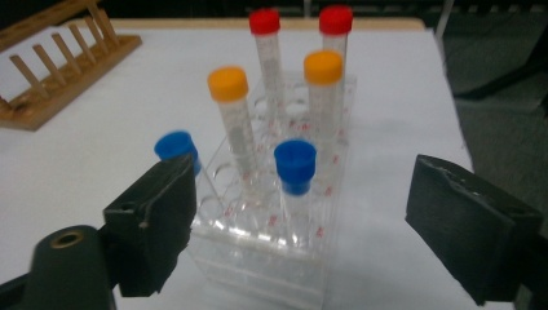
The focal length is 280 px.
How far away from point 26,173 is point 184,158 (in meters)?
0.307

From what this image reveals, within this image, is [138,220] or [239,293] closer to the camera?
[138,220]

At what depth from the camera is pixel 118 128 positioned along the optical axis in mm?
329

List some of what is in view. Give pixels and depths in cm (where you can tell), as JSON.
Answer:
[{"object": "clear rack", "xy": [272, 257]}, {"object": "blue-capped tube", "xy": [295, 175], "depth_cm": 11.0}]

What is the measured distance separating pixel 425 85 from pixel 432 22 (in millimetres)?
1828

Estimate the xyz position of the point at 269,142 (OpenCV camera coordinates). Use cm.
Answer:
(-0.3, -0.8, 18.7)

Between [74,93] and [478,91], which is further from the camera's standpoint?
[478,91]

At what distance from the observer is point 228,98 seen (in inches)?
5.80

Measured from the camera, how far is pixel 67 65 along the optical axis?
1.394ft

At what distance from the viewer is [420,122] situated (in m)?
0.283

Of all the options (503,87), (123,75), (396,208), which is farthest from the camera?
(503,87)

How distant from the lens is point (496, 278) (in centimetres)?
6.3

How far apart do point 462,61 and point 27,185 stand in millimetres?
1772

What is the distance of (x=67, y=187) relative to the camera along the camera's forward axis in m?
0.270

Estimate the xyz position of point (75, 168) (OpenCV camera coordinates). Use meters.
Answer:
(-0.204, 0.014, 0.288)

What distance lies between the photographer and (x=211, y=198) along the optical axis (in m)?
0.153

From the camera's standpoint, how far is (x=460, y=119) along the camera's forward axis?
3.796 ft

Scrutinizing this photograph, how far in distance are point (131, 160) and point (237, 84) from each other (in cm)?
19.6
